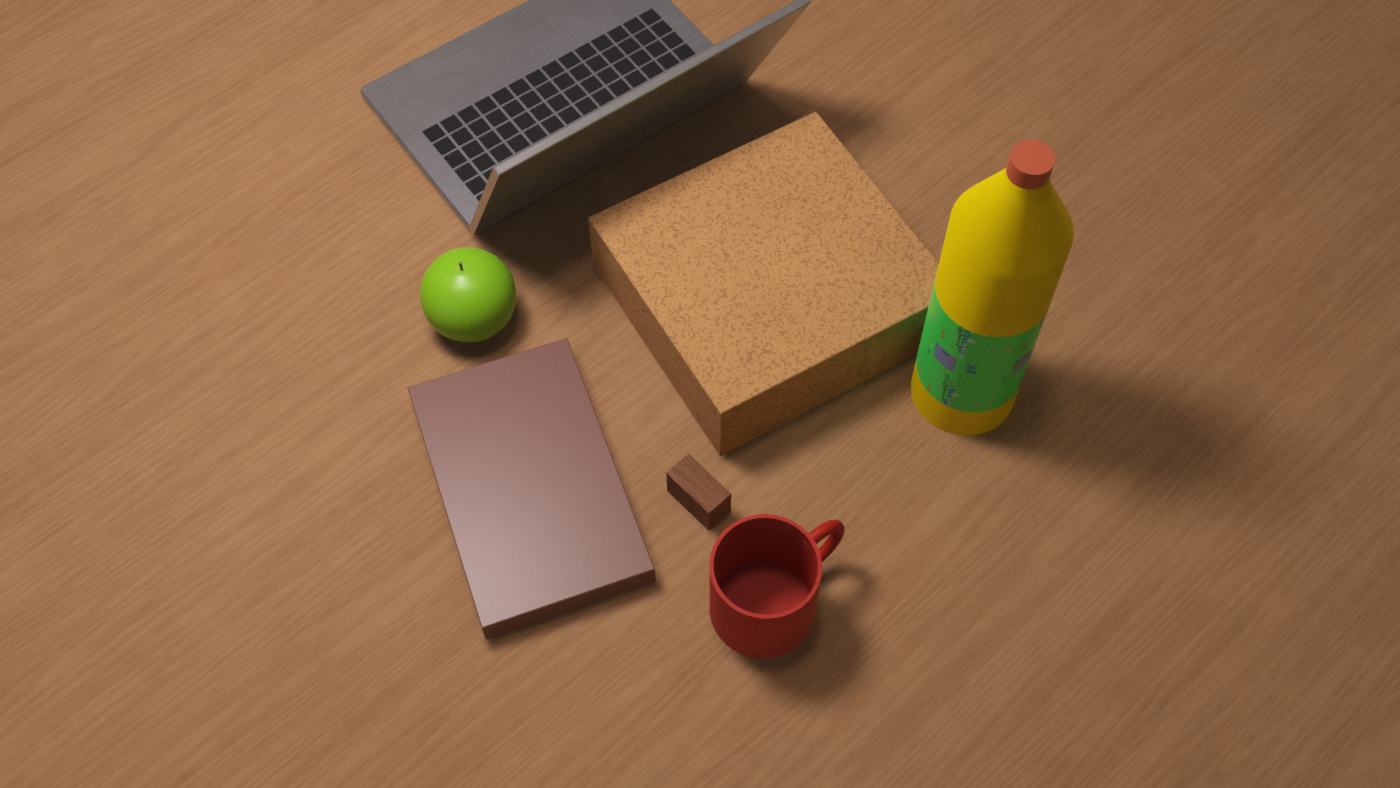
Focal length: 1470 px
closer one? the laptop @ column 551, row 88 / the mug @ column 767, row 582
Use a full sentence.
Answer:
Of the laptop @ column 551, row 88 and the mug @ column 767, row 582, the one in front from the camera's view is the mug.
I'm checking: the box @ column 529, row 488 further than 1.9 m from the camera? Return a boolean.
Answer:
false
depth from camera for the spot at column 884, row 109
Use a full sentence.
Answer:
The estimated depth of the spot at column 884, row 109 from the camera is 1.40 m.
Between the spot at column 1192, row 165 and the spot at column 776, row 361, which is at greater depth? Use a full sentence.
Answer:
Ranking the spot at column 1192, row 165 and the spot at column 776, row 361 by depth, the farther comes out as the spot at column 1192, row 165.
